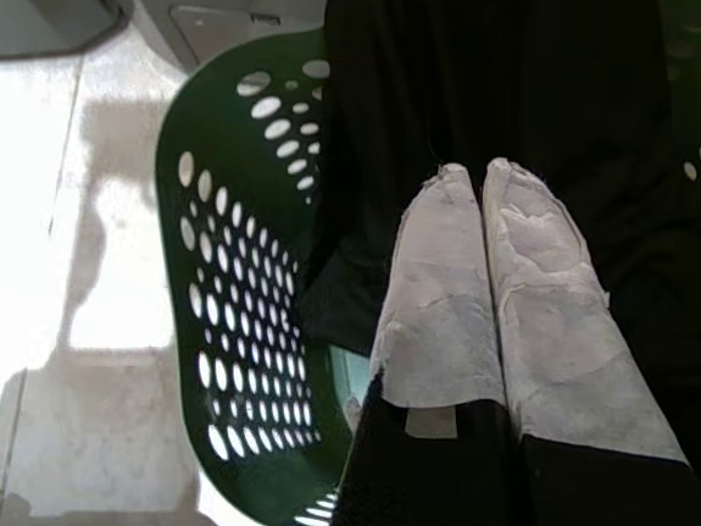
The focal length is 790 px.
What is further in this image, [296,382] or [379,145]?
[296,382]

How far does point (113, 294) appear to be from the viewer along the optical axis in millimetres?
727

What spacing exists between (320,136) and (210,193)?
9.4 cm

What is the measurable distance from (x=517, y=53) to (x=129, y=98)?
0.46m

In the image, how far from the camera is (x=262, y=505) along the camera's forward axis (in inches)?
15.70

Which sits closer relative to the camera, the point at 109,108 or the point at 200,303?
the point at 200,303

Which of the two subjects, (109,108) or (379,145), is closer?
(379,145)

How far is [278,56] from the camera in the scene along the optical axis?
1.507ft

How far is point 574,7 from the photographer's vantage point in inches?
15.63

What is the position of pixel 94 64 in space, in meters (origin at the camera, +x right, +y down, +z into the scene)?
(-0.247, -0.193, 0.781)

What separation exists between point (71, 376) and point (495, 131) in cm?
44.9

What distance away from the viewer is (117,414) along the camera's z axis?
70.2 centimetres

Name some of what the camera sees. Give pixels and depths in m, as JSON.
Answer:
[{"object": "basket", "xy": [240, 292], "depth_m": 0.525}, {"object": "clothes", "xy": [508, 62], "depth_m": 0.426}]

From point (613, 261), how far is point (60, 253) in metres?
0.50

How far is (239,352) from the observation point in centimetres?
49.8

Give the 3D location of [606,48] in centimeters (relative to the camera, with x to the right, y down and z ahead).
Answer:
(13.7, -11.5, 41.2)

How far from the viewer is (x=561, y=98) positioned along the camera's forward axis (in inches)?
17.03

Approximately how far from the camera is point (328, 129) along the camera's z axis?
52.4 cm
